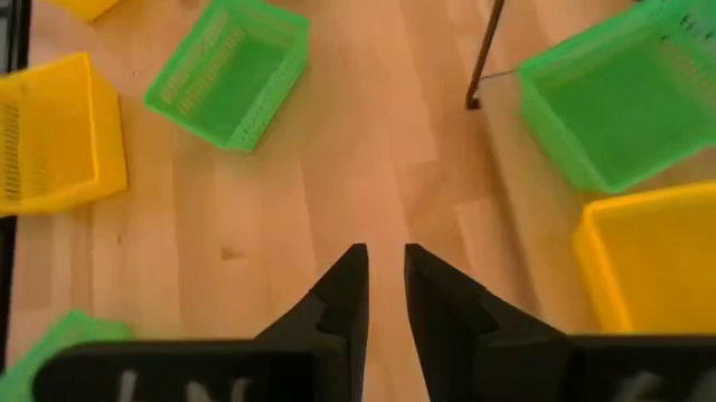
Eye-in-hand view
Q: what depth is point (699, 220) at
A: 26.9 centimeters
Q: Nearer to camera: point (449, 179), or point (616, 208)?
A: point (616, 208)
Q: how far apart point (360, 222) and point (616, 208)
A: 20.6 centimeters
